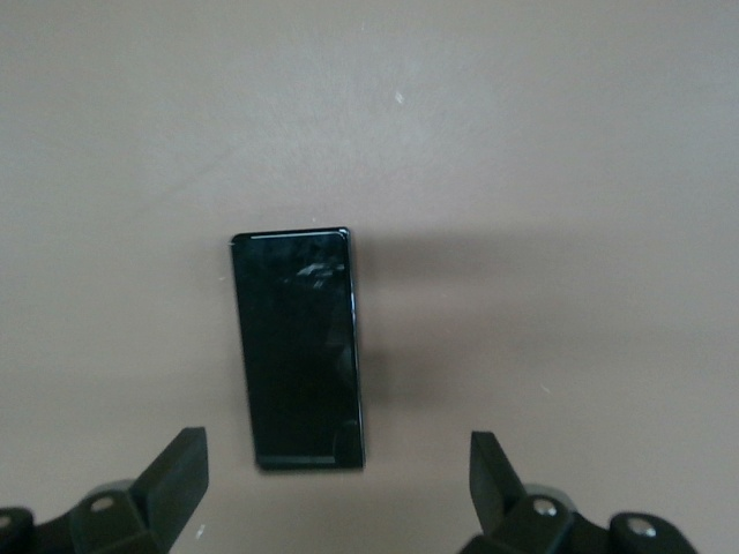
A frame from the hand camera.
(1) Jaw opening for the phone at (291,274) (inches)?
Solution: 3 in or so.
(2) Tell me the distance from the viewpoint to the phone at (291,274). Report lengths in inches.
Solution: The depth is 10 in.
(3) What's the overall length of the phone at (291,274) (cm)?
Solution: About 15 cm.
